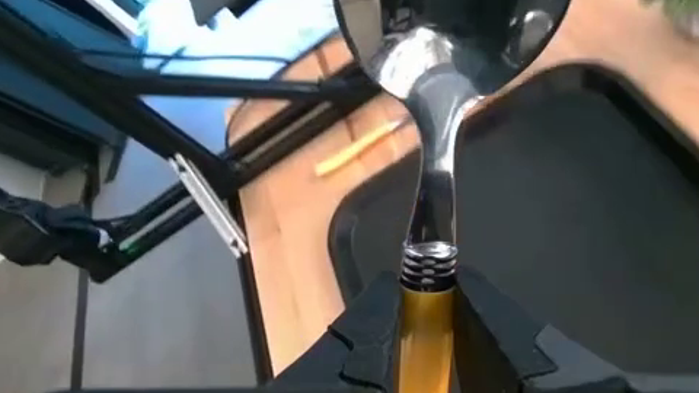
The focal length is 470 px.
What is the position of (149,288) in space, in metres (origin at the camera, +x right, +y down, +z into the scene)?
(-0.875, 0.408, 2.120)

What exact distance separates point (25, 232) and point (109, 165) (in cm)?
245.9

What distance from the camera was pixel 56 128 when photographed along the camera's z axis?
286.6cm

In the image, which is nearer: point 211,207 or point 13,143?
point 211,207

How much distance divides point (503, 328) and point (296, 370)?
0.033 metres

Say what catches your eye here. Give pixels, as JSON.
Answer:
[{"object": "spoon", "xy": [446, 32]}]

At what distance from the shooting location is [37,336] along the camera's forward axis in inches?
94.86

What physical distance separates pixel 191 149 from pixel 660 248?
0.544 m

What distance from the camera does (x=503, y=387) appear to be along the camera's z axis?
0.064m

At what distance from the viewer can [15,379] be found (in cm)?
233.0

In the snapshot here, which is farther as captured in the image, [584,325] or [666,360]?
[584,325]

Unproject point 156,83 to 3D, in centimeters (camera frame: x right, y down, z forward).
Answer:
(-21.7, -12.7, 55.0)

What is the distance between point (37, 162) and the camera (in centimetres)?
302.6

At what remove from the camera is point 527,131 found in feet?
1.629

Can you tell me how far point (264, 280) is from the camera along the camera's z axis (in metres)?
0.597

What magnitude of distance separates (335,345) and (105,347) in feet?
7.754

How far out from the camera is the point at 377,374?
6.0cm

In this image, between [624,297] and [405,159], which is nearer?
[624,297]
